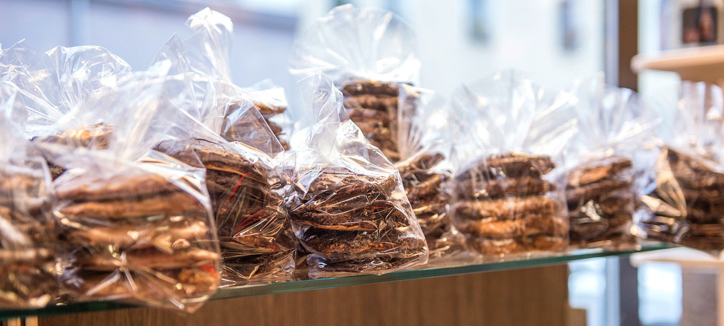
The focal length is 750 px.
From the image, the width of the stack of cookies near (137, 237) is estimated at 9.6 centimeters.
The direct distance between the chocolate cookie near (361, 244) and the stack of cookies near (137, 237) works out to 17.6 centimeters.
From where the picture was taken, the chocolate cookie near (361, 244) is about 58.0 centimeters away.
